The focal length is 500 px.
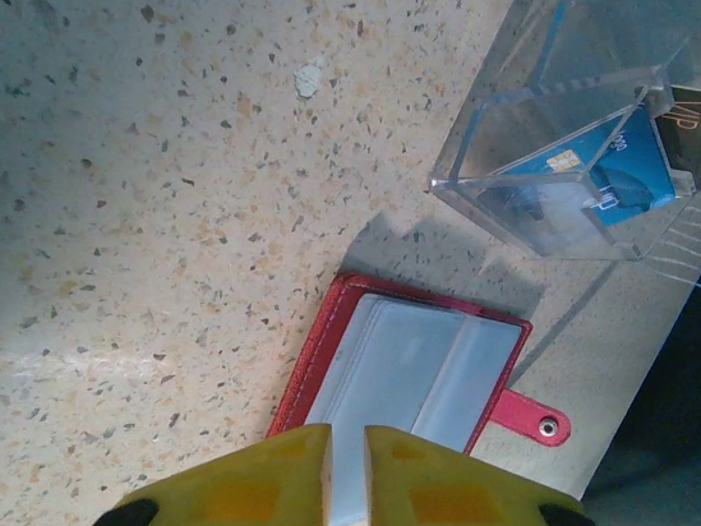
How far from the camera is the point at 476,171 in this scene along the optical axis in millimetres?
181

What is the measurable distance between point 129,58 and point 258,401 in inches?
4.00

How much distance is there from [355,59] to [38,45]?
72 millimetres

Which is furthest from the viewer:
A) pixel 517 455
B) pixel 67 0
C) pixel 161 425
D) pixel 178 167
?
pixel 517 455

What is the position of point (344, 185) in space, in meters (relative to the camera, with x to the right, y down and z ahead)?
(-0.002, -0.022, 0.142)

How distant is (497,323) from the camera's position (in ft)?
0.75

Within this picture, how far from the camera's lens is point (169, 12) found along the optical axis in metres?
0.09

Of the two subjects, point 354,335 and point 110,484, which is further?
point 354,335

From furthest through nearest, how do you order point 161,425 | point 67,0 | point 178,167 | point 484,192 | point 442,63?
point 484,192 > point 442,63 > point 161,425 > point 178,167 > point 67,0

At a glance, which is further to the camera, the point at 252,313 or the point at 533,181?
the point at 533,181

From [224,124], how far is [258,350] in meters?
0.07

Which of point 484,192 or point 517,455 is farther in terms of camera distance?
point 517,455

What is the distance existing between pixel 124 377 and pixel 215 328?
0.03 meters

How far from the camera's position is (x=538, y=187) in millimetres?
165

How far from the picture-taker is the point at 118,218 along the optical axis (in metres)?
0.10

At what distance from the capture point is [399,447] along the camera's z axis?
0.257 feet

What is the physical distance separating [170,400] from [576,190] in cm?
14.2

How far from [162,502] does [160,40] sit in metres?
0.08

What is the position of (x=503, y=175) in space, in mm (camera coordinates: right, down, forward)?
(51, -29, 165)

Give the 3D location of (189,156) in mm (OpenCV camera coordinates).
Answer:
(-35, -23, 107)

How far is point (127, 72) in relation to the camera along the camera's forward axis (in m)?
0.09

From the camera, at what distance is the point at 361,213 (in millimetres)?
151

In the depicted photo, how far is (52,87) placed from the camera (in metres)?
0.09
